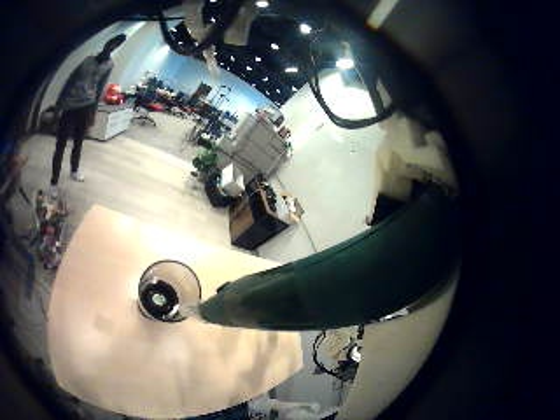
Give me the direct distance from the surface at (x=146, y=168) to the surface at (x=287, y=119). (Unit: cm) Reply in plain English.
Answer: The segment joining the surface at (x=146, y=168) and the surface at (x=287, y=119) has a length of 294.9 centimetres.
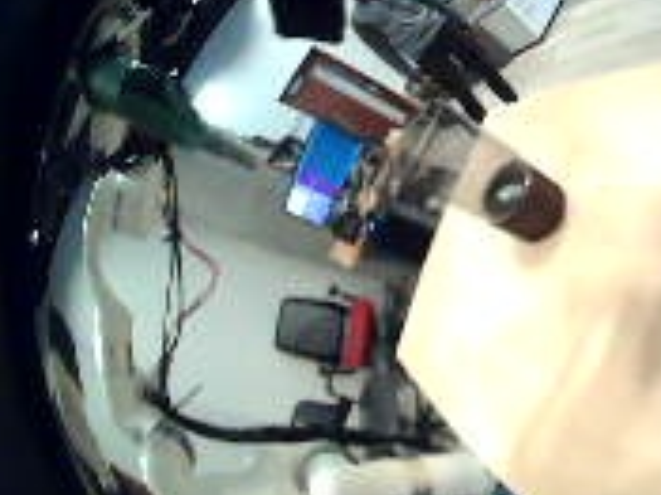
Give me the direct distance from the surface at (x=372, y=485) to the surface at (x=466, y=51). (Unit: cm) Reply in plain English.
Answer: The segment joining the surface at (x=372, y=485) and the surface at (x=466, y=51) has a length of 213.2 centimetres.
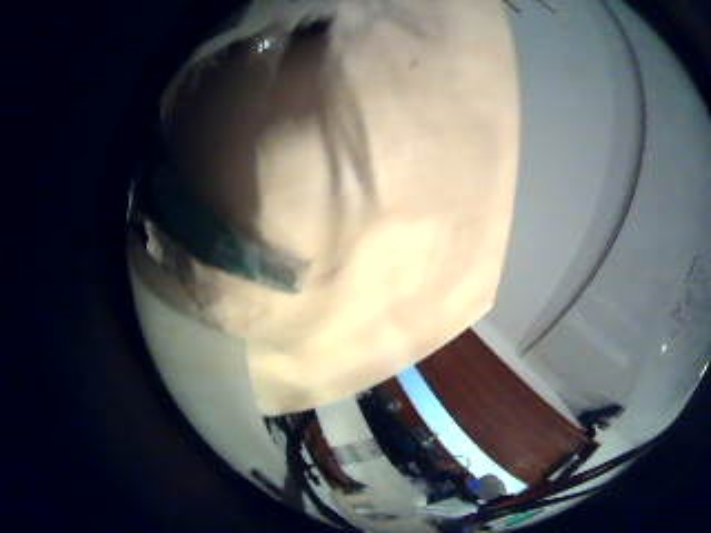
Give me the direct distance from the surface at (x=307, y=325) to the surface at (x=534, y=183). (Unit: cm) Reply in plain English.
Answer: The segment joining the surface at (x=307, y=325) and the surface at (x=534, y=183) has a length of 68.7 centimetres.
